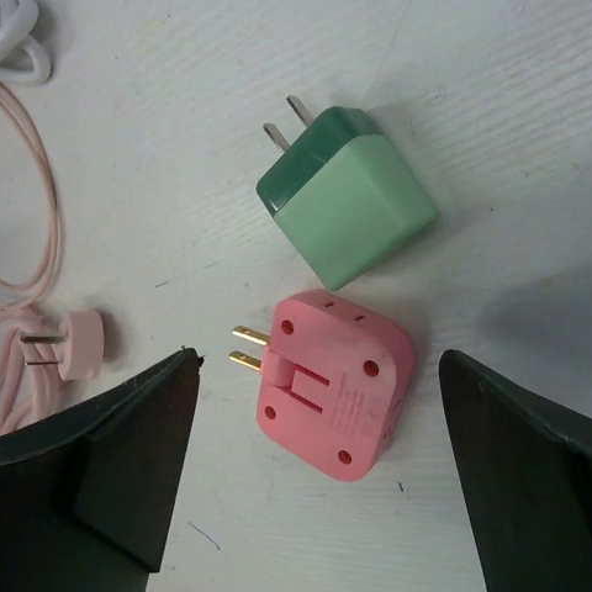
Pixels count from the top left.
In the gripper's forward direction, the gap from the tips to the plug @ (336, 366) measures 1 cm.
